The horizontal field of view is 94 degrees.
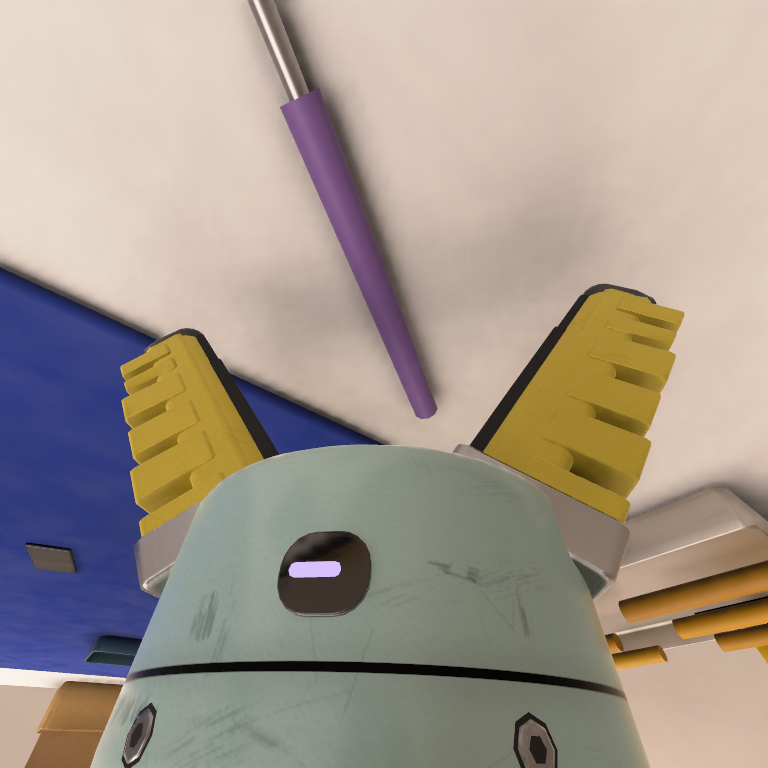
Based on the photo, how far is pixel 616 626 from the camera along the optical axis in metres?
0.477

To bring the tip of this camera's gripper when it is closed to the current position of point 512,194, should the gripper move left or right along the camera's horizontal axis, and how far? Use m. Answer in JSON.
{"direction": "right", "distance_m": 0.042}

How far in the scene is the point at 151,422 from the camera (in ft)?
0.267

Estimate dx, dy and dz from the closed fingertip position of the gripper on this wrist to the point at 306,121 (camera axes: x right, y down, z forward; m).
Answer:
(-0.021, -0.057, -0.024)

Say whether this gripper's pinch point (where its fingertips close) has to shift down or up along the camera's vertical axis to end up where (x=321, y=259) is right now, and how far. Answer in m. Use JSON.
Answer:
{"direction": "up", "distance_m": 0.034}

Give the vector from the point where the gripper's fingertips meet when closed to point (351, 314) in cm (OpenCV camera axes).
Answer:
(-1.4, -1.6, 2.9)

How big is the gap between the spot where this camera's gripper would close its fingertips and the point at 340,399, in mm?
70

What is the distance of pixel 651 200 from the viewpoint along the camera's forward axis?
0.119 meters

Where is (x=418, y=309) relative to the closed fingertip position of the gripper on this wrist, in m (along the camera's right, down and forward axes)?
(0.013, -0.018, 0.028)

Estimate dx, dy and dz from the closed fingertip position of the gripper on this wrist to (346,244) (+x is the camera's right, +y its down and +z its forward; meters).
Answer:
(-0.013, -0.033, -0.002)

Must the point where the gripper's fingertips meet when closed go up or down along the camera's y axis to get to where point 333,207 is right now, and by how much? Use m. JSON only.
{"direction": "up", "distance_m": 0.041}

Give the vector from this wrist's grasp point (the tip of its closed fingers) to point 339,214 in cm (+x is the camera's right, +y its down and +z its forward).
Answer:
(-1.5, -4.0, -0.8)

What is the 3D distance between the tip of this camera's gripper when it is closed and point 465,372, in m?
0.065

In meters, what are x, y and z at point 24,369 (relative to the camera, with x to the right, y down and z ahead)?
(-0.157, -0.006, 0.154)

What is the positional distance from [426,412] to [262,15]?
0.142 m

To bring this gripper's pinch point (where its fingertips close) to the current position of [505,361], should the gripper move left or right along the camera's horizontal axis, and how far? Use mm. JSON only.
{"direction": "right", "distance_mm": 56}

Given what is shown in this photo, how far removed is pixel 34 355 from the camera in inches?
5.86

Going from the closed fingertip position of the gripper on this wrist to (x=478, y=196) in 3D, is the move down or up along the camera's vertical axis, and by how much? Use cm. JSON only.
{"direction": "up", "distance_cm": 5.0}
